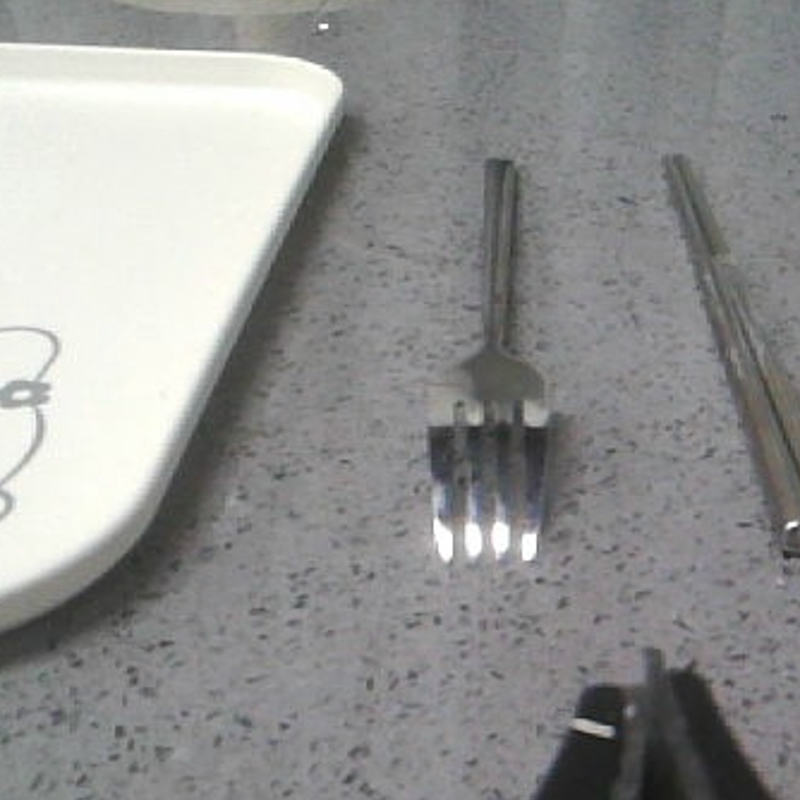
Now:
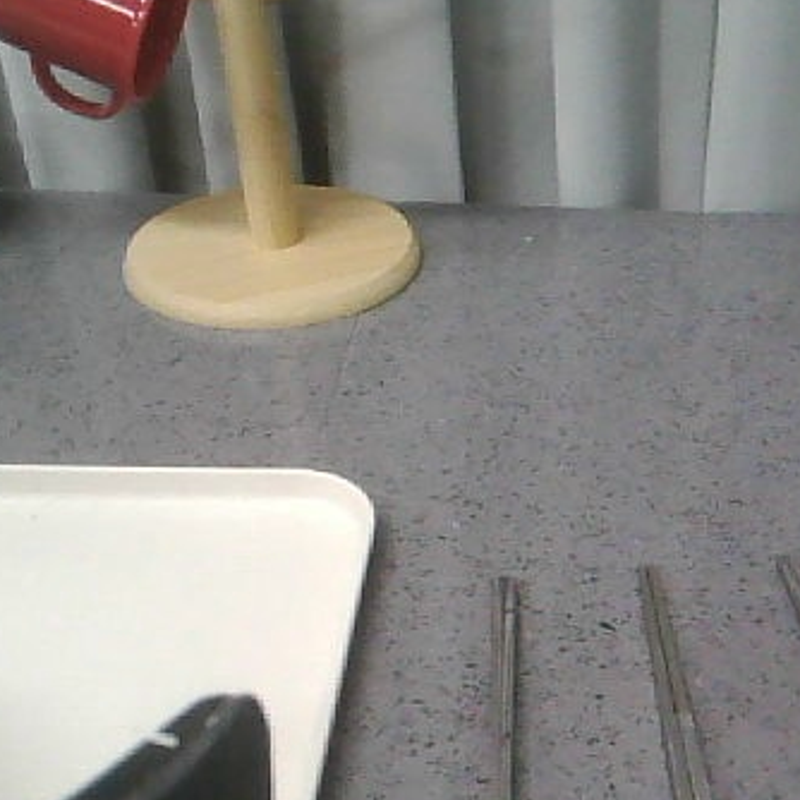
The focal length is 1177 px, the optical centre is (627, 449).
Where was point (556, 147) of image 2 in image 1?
out of view
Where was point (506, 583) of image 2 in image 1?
[503, 163]
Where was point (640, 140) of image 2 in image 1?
out of view
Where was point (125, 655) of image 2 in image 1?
[31, 197]
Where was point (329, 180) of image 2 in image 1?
out of view
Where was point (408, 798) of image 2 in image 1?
[376, 318]
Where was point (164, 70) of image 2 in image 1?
out of view
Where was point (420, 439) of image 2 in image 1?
[404, 66]
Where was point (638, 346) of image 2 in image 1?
[660, 13]
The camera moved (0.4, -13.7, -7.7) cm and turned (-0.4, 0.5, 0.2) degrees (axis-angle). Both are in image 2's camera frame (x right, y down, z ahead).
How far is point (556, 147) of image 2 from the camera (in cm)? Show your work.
In image 1: out of view, so can't triangulate
Estimated depth ≈ 69.7 cm
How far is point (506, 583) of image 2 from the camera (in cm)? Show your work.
In image 1: (503, 163)
Lens distortion: small
Without the rotation = (503, 163) rotated by (0.4, -0.5, -0.2) degrees = (491, 154)
Shift in y = 154 − 583 = -429 px
Pixels from centre = 154 − 449 = -295 px
Depth = (focal length × move down − pixels from centre × move ahead) / shift = (1177 × (-13.7) − (-295) × (-7.7)) / (-429) = (-16124.9 − 2271.5) / (-429) = -18396.4 / (-429) = 42.9 cm
